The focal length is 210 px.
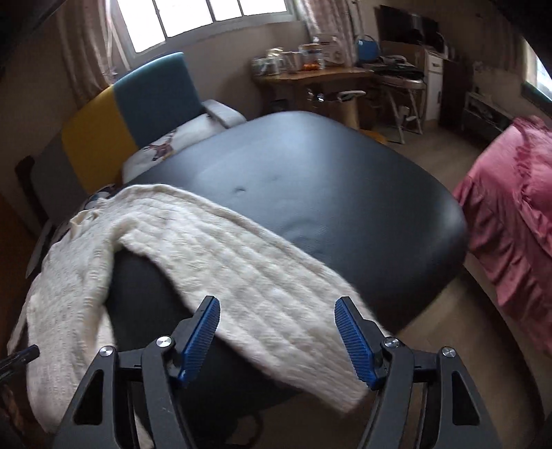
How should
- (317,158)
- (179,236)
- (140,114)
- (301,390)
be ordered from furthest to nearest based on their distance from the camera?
1. (140,114)
2. (317,158)
3. (179,236)
4. (301,390)

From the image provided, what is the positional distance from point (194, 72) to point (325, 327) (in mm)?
1370

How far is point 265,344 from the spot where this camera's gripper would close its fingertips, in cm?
5.6

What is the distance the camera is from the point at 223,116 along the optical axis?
24.15 inches

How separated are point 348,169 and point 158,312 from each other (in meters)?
0.313

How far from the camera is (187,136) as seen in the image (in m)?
0.733

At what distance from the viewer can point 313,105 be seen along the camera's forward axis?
883 mm

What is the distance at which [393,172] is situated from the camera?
270 mm

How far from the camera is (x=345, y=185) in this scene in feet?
0.883

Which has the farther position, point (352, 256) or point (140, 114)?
point (140, 114)

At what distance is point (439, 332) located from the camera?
18.98 inches

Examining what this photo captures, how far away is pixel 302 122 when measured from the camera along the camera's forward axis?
432 millimetres

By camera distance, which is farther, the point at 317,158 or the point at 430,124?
the point at 430,124

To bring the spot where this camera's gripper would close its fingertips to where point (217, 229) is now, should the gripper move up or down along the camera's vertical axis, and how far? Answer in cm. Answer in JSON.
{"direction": "up", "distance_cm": 5.2}

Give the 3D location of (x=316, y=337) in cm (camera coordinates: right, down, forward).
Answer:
(3.4, 7.7, 15.7)

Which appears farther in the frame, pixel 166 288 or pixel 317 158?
pixel 317 158

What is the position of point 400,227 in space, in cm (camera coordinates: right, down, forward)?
(14.3, -1.6, 21.2)

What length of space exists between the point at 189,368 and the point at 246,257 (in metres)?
0.161

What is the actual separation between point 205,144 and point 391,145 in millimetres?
1266

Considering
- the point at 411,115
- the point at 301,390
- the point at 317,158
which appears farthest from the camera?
the point at 411,115

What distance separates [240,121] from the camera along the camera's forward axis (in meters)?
0.586

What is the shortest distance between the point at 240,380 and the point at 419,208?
275mm

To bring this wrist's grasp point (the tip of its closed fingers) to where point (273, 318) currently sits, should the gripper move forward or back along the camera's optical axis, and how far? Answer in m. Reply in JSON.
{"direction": "forward", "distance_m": 0.044}

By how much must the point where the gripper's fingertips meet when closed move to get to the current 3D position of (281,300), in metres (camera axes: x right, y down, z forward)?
(0.005, 0.015, 0.054)

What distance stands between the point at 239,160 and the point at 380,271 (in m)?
0.303

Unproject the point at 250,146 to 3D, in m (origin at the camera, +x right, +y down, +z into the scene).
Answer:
(-0.048, -0.193, 0.396)

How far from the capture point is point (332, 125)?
1.297 ft
